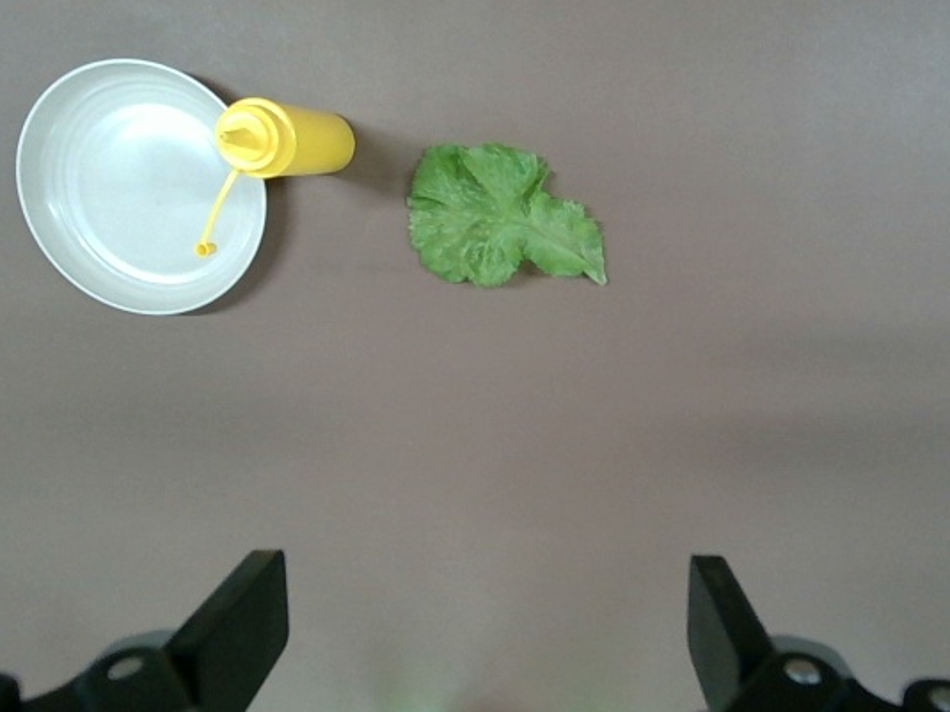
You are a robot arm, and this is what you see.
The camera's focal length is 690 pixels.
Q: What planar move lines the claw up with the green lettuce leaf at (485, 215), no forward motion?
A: 2.8 cm to the left / 9.8 cm up
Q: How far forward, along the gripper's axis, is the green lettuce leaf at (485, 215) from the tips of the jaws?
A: 39.7 cm
